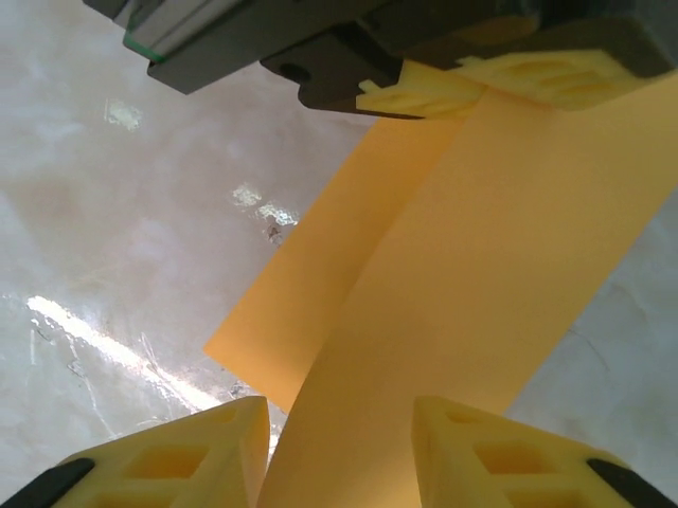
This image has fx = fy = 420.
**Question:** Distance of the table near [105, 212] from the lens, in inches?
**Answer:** About 5.5 inches from the camera.

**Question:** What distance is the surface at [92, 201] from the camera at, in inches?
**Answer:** 5.4 inches or so.

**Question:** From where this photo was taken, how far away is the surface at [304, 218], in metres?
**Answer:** Approximately 0.141 metres.

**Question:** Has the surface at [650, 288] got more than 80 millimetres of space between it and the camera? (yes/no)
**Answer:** Yes.

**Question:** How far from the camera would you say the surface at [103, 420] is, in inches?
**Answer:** Close to 5.6 inches.

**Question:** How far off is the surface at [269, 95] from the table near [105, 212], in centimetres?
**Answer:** Estimated: 6.7 centimetres.

